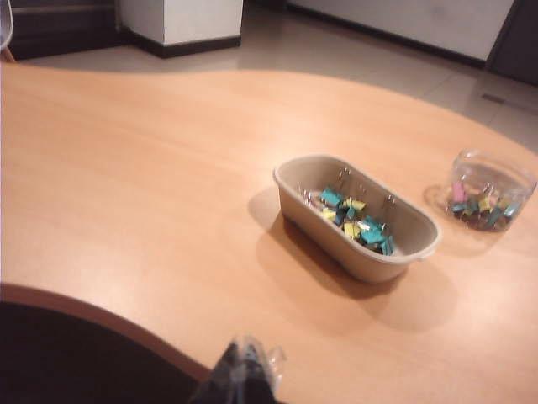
Query: The gripper tips — how far from the paper box at (370,265)?
Result: 27 cm
